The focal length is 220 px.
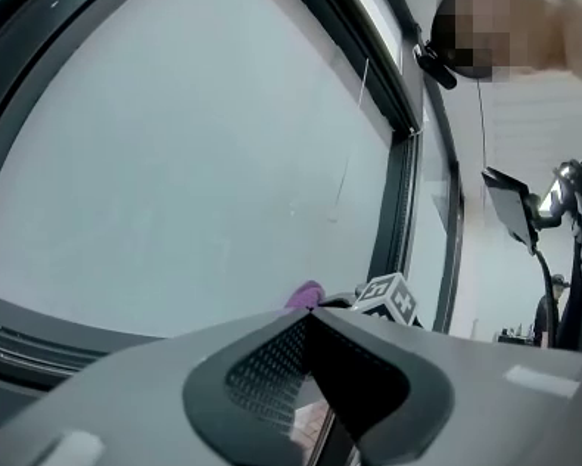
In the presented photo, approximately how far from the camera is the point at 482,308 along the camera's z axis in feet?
7.249

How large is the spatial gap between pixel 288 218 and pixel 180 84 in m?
0.286

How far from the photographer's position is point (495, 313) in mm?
2125

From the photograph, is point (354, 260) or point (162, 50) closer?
point (162, 50)

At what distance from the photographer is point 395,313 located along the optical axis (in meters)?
0.275

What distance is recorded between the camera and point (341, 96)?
499 millimetres

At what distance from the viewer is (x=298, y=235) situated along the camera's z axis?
0.449 m

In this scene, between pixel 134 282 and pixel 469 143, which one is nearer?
pixel 134 282

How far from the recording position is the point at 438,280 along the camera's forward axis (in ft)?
5.749

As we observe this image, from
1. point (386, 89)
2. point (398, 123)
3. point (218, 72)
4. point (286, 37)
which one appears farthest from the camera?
point (398, 123)

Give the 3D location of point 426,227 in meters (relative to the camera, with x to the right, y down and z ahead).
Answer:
(0.839, -0.016, 1.242)

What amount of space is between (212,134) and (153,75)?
114 millimetres

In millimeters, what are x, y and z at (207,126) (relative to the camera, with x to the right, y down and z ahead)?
(-123, -150, 288)

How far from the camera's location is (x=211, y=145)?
11.74 inches

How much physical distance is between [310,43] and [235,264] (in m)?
0.498

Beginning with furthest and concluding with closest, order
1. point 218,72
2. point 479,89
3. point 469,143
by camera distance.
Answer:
point 469,143, point 479,89, point 218,72

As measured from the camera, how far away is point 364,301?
11.97 inches

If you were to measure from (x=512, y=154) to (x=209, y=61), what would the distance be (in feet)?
8.610

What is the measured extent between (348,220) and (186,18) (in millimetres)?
549

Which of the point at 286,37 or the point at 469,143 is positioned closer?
the point at 286,37

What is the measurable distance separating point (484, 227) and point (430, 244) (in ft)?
6.012

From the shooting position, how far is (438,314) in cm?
189.6

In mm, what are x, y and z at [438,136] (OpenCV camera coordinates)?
(1215, -775, 1495)
